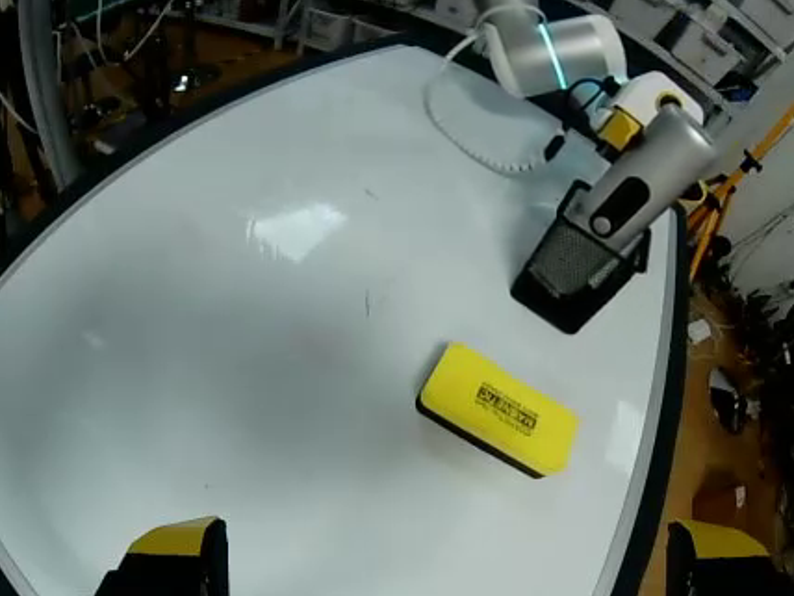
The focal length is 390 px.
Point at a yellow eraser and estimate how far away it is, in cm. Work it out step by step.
Pixel: (499, 409)
Endpoints: (429, 370), (570, 453)
Span in the image = sqrt((570 - 429)^2 + (453 - 370)^2) = 164 px
Real span ≈ 11.7 cm
Depth = focal length * real span / span in the image = 390 * 11.7 / 164 = 27.8 cm
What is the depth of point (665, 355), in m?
0.38
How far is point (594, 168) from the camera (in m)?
0.53
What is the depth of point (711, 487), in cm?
135.9
